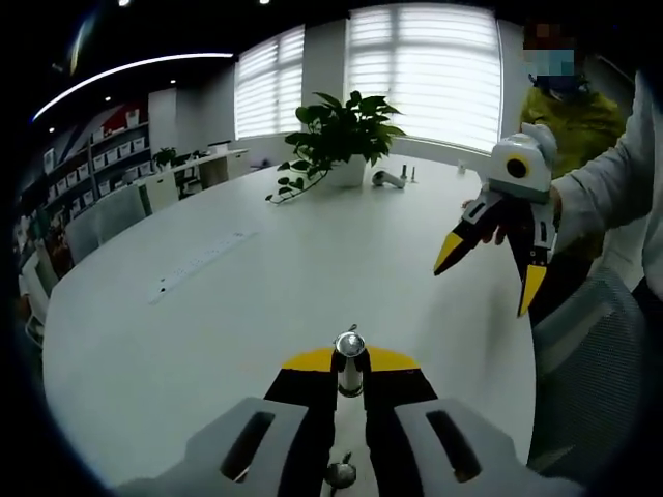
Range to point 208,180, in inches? 113.4 inches
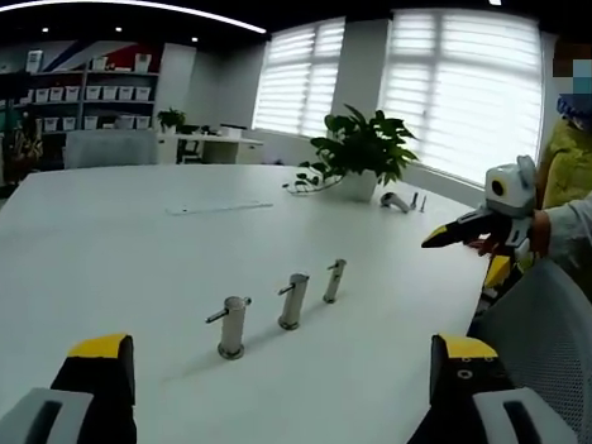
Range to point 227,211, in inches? 24.7 inches
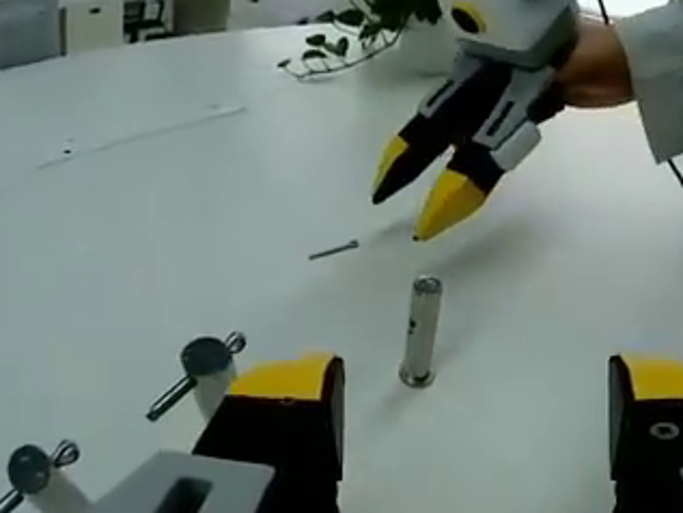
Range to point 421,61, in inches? 30.8 inches
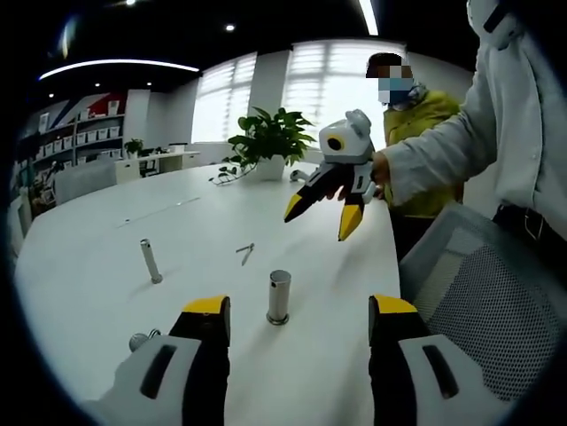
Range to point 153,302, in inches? 6.5 inches
